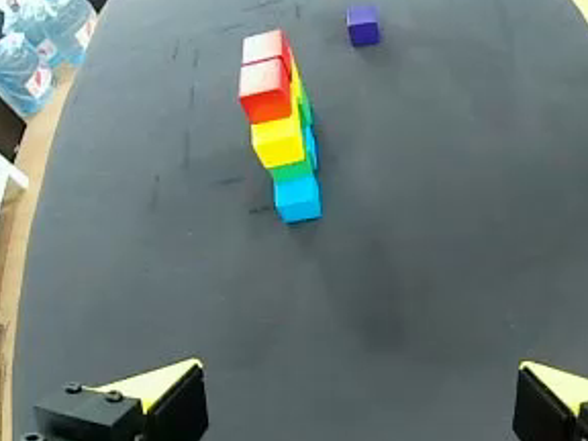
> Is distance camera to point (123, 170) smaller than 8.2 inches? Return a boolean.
False
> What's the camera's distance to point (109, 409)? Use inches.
~2.9 inches
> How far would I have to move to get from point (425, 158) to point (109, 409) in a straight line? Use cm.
~32.7 centimeters
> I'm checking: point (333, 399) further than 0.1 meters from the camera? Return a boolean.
True
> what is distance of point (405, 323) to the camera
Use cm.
~29.6 centimeters
